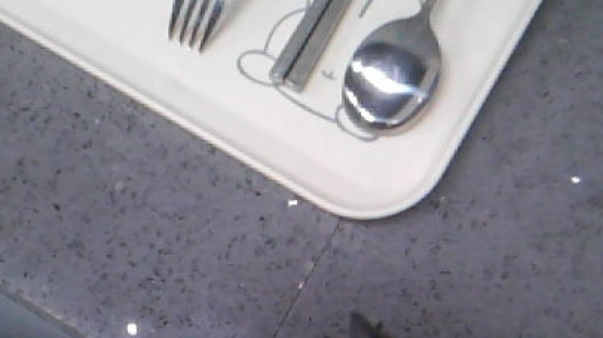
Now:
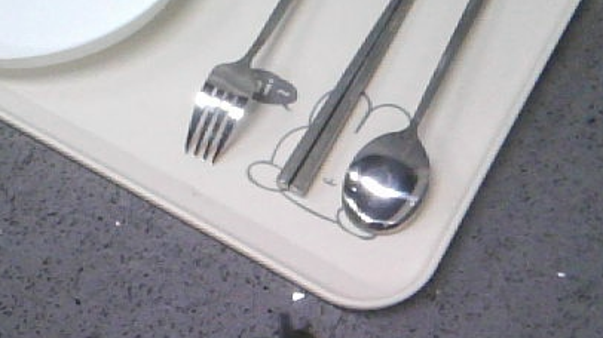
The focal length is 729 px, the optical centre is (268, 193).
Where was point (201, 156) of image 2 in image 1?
[186, 44]
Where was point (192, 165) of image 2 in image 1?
[176, 54]
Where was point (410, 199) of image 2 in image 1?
[418, 95]
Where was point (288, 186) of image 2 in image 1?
[283, 79]
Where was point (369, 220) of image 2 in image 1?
[371, 118]
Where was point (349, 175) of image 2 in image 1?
[351, 67]
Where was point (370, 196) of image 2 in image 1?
[373, 91]
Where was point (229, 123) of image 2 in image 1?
[218, 5]
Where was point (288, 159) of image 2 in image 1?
[284, 48]
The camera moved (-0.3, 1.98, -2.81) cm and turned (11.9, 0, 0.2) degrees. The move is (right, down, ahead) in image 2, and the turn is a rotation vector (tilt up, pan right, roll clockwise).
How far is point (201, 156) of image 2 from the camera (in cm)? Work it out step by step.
Match in image 1: (186, 44)
Lens distortion: small
Without the rotation = (186, 44) rotated by (-11.9, 0, -0.2) degrees = (187, 198)
Shift in y = 198 − 156 = 42 px
Pixels from centre = 198 − 193 = 5 px
Depth = (focal length × move down − pixels from centre × move ahead) / shift = (729 × 1.98 − 5 × (-2.81)) / 42 = (1443.42 − (-14.05)) / 42 = 1457.47 / 42 = 34.7 cm
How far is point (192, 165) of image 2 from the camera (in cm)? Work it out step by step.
Match in image 1: (176, 54)
Lens distortion: small
Without the rotation = (176, 54) rotated by (-11.9, 0, -0.2) degrees = (177, 207)
Shift in y = 207 − 165 = 42 px
Pixels from centre = 207 − 193 = 14 px
Depth = (focal length × move down − pixels from centre × move ahead) / shift = (729 × 1.98 − 14 × (-2.81)) / 42 = (1443.42 − (-39.34)) / 42 = 1482.76 / 42 = 35.3 cm
